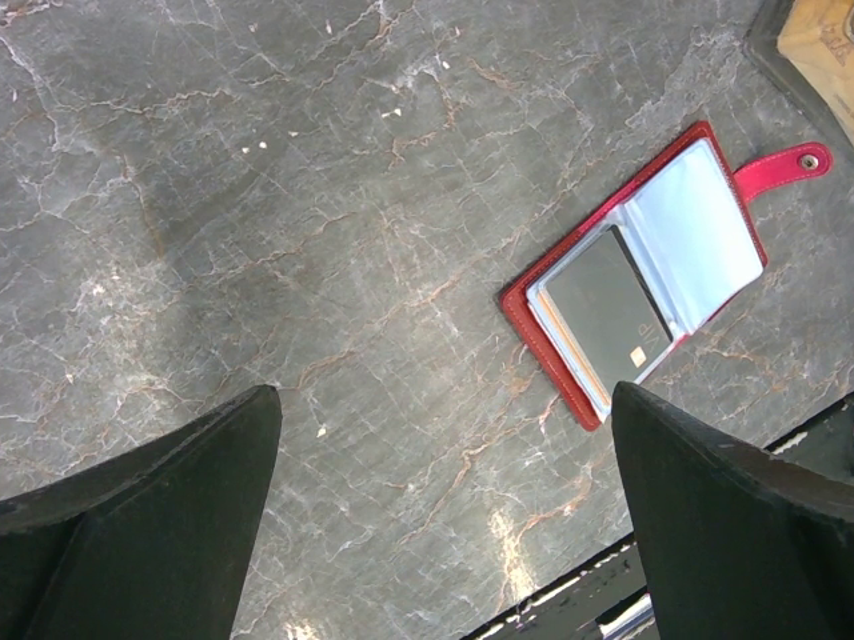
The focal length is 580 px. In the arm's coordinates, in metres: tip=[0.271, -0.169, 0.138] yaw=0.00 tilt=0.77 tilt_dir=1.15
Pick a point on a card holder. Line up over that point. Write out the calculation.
Card holder: at (663, 236)
Where the gripper would land: (342, 311)
Gap right in the image ≈ 0.178 m
Gap up in the image ≈ 0.031 m
Image right, in the arm's axes = (cos(yaw), sin(yaw)) = (cos(0.00), sin(0.00)) = (1.000, 0.000)
Image up, in the arm's axes = (-sin(yaw), cos(yaw)) = (0.000, 1.000)
Move = gap right · image right + gap up · image up = 0.178 · (1.000, 0.000) + 0.031 · (0.000, 1.000) = (0.178, 0.031) m
Goal = tip + move = (0.271, -0.169) + (0.178, 0.031) = (0.449, -0.138) m
Distance to move = √(0.178² + 0.031²) = 0.181 m
Lined up before the move (within 0.02 m)? 0.181 ≥ 0.02, so no
